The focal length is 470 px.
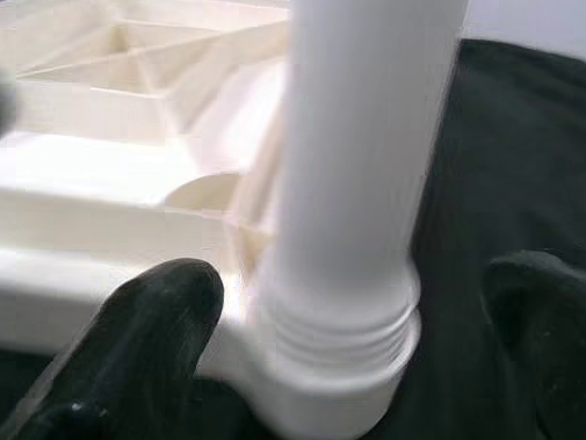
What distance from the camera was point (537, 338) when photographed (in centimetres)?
7.8

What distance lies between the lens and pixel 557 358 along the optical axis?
0.07 meters

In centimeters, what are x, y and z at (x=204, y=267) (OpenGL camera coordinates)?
(-1.8, -1.0, -9.7)

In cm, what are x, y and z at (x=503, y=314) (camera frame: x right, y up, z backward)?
(4.2, -1.9, -9.2)

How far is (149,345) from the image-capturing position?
67mm

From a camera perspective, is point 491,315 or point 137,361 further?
point 491,315

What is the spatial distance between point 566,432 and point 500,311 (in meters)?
0.03

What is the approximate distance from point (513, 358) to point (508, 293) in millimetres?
13

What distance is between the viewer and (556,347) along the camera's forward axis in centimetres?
7.3

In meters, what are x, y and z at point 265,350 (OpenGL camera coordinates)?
(-0.008, -0.038, -0.136)

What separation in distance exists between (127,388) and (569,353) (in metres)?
0.07

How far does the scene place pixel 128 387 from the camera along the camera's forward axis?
0.06 m

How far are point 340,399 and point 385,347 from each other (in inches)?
0.78

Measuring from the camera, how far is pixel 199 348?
9.2cm

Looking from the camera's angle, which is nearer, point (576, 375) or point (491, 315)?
point (576, 375)

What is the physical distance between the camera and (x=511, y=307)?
0.293 ft

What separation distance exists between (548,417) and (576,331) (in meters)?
0.02

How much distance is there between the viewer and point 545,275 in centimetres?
8.1

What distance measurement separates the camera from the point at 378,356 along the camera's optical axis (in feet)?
0.43

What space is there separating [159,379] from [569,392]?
62mm
